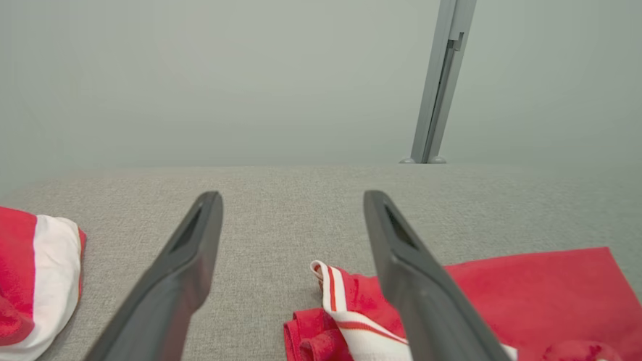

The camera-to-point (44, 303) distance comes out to 0.215 m.
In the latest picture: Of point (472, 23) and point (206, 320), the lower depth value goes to point (206, 320).
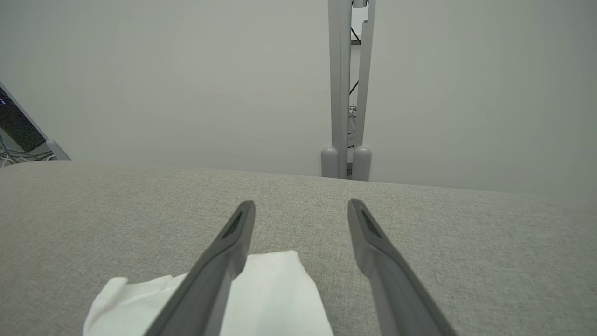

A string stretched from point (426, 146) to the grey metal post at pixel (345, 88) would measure 0.212 m.
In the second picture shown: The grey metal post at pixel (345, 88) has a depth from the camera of 0.448 m.
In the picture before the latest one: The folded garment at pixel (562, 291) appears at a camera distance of 0.221 m.
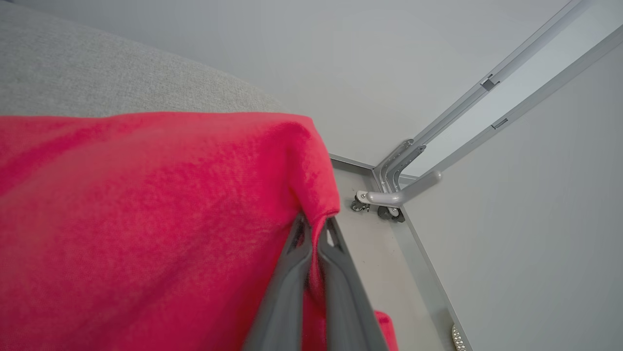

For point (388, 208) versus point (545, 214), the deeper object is point (388, 208).
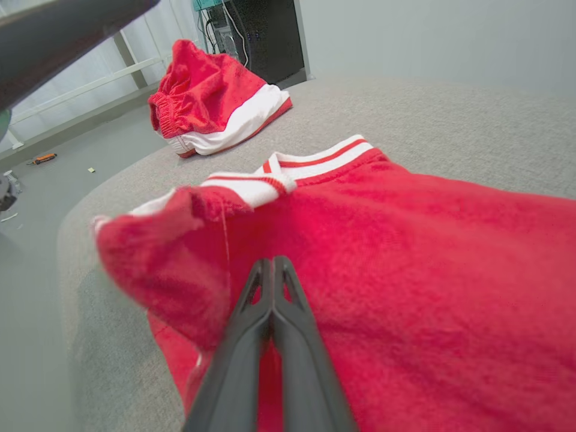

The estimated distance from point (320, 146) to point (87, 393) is 0.250 m.
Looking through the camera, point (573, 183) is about 0.191 m away.
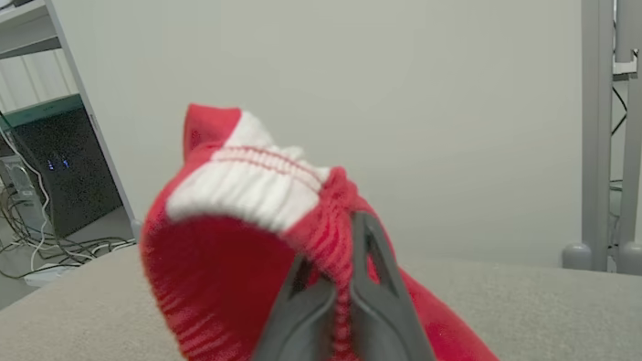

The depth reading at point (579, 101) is 0.567 m.
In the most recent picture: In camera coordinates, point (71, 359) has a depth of 0.397 m.
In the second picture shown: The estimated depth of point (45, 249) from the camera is 0.198 m.
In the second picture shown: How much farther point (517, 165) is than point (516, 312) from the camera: 0.317 m.
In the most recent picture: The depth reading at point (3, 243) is 1.620 m.
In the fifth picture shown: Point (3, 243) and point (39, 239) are 0.206 m apart.
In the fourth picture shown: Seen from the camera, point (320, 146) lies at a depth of 0.282 m.
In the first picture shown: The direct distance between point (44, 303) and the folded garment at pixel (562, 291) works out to 0.312 m.
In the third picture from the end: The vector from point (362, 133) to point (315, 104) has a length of 0.210 m.
